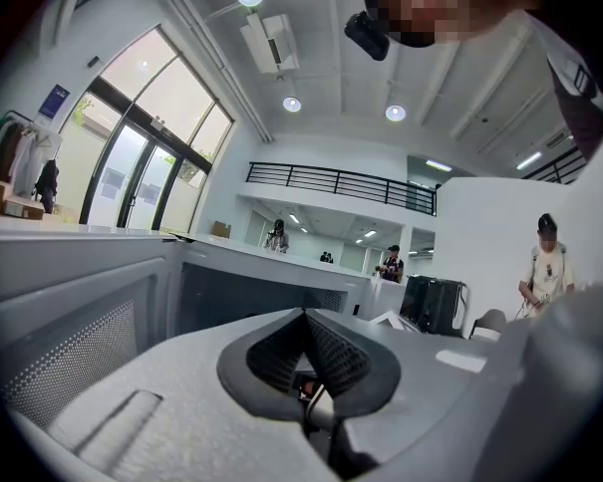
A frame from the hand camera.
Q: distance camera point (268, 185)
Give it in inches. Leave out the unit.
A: 172.9
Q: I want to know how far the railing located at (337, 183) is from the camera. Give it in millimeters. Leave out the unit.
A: 3978
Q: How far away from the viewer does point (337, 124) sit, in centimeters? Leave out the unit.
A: 411.0
